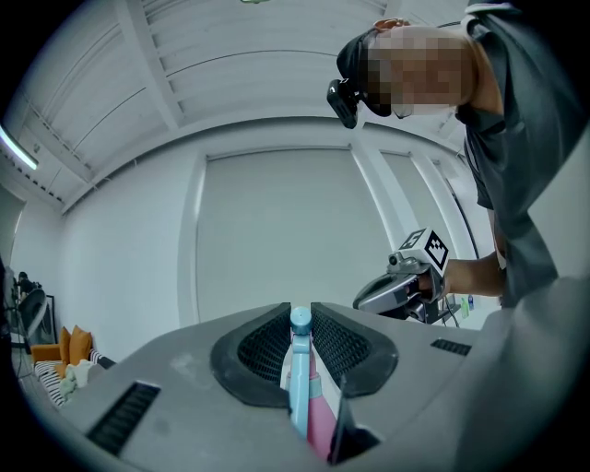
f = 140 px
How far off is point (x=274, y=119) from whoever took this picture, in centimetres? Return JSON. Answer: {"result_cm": 106.9}
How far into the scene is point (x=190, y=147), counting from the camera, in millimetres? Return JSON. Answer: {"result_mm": 1003}
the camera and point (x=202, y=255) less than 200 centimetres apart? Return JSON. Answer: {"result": true}
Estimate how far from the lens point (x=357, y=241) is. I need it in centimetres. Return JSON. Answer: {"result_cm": 98.5}
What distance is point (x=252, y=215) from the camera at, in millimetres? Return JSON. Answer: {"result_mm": 993}
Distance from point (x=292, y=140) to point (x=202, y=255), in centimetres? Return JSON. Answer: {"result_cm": 125.3}
